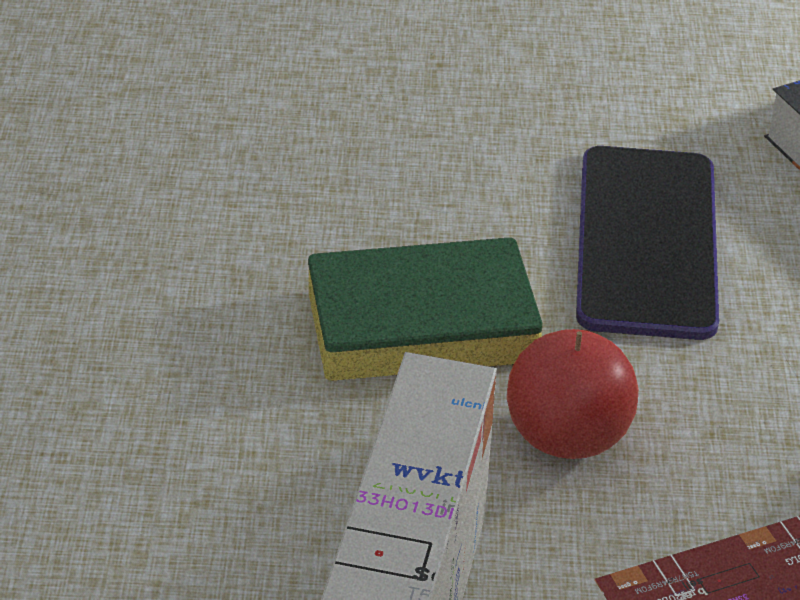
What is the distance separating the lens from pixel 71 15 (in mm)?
1248

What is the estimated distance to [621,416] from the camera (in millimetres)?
952

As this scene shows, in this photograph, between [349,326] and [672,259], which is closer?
[349,326]

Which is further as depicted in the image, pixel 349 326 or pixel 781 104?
pixel 781 104

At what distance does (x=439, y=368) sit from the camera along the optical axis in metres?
0.885

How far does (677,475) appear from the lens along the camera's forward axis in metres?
0.974

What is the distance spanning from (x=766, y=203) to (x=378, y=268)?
23.2 cm

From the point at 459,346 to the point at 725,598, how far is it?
20.0cm

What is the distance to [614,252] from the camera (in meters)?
1.082

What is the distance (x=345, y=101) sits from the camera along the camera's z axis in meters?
1.190

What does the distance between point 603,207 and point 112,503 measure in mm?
323

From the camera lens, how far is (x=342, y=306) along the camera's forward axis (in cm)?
101.8

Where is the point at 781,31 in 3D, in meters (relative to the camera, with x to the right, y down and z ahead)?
(0.231, -0.163, 1.257)

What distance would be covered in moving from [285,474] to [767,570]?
0.227m

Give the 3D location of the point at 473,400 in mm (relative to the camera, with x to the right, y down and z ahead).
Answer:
(31, 42, 871)

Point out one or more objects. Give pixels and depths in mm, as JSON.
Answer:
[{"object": "phone", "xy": [647, 244], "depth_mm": 1088}]

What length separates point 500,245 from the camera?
1057 mm

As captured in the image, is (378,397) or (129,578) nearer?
(129,578)
